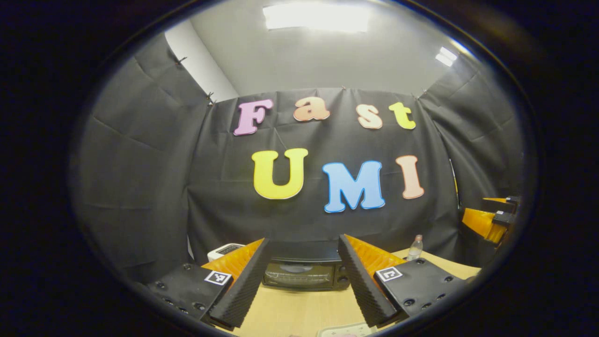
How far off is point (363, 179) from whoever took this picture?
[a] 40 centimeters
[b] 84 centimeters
b
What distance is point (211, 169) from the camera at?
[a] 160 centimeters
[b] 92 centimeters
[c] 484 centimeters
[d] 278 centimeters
b
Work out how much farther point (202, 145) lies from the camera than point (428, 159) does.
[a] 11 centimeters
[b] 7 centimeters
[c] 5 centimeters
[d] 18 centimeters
d
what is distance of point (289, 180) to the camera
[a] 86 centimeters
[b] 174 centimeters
a
